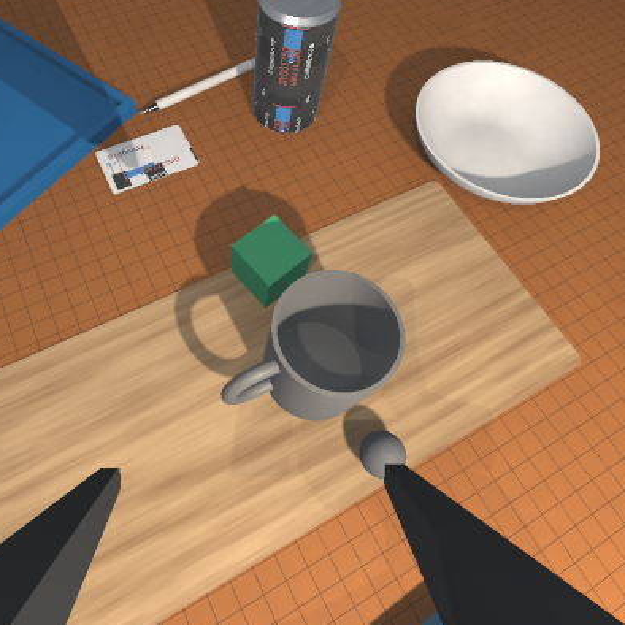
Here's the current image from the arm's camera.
**fingertips—the ball @ 381,452 distance?
A. 0.13m
B. 0.19m**
B. 0.19m

**Which way is the pen @ 200,86, left or right of the gripper jaws?
A. left
B. right**
A. left

**what sideways move puts the gripper in line with the card @ 146,159?
A. 0.10m to the left
B. 0.10m to the right**
A. 0.10m to the left

**Q: in the gripper's frame, how should the end effector translate to align with the cube @ 268,260?
A. 0.01m to the right, 0.05m down
B. 0.01m to the right, 0.05m up**
B. 0.01m to the right, 0.05m up

**I need the offset from my fingertips to the can @ 292,48 along my own left/right, up/down and forward/back axes.
A. 0.03m to the right, 0.22m down, 0.25m forward
B. 0.03m to the left, 0.22m down, 0.25m forward
C. 0.03m to the right, 0.22m up, 0.25m forward
D. 0.03m to the left, 0.22m up, 0.25m forward**
C. 0.03m to the right, 0.22m up, 0.25m forward

